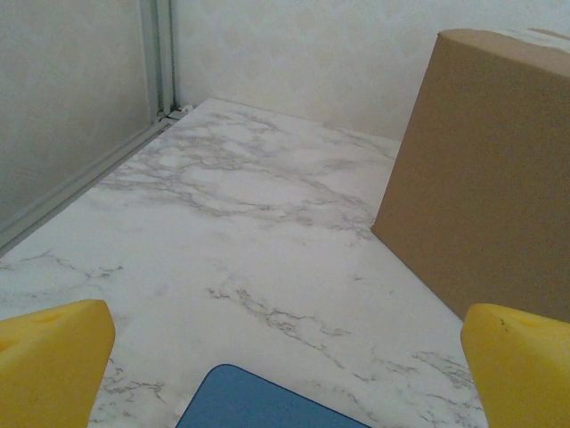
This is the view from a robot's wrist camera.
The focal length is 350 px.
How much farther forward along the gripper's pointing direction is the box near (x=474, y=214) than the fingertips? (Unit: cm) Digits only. 12.4
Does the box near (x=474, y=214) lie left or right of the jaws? right
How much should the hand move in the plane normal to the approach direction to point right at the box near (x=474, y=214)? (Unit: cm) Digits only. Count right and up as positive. [11.7, -3.6]
